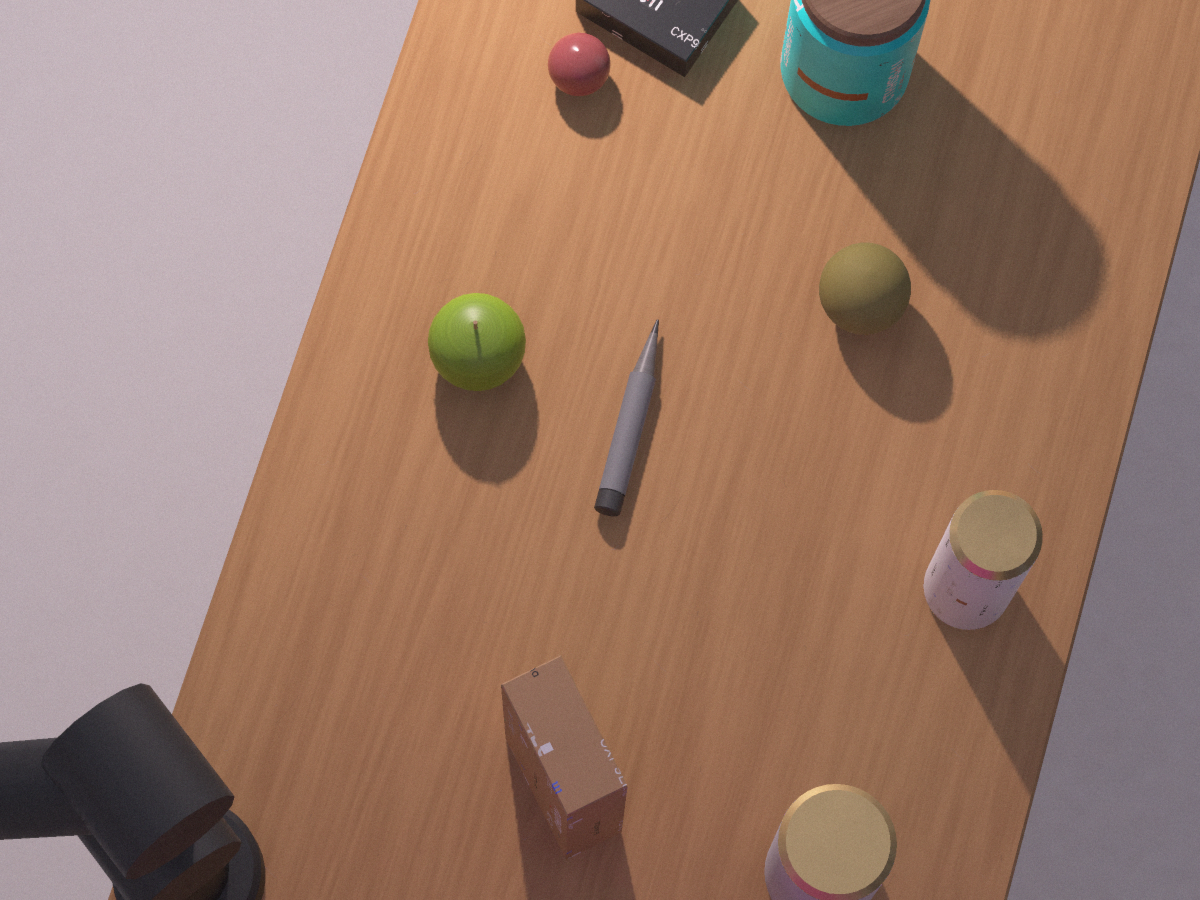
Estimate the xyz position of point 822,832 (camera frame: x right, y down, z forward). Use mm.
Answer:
(123, 212, 1667)

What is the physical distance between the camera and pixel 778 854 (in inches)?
65.83

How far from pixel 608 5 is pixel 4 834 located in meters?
0.683

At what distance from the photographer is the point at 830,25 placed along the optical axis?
1.791 m

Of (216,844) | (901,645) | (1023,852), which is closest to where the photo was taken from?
(216,844)

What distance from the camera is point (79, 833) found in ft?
4.938

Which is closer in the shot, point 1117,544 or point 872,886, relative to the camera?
point 872,886

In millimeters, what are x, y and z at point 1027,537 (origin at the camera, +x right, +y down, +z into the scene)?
(242, 49, 1704)

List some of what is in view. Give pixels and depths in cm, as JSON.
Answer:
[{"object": "ball", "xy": [579, 64], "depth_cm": 188.5}]

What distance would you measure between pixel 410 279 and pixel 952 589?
396 millimetres

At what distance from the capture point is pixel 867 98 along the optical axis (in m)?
1.870

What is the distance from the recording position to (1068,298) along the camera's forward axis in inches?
74.27

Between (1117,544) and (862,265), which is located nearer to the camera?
(862,265)

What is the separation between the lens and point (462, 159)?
1.907 metres

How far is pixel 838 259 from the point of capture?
6.043ft

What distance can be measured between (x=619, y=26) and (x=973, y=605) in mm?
442

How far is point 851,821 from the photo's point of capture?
1.669 metres

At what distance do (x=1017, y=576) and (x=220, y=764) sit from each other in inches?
19.13
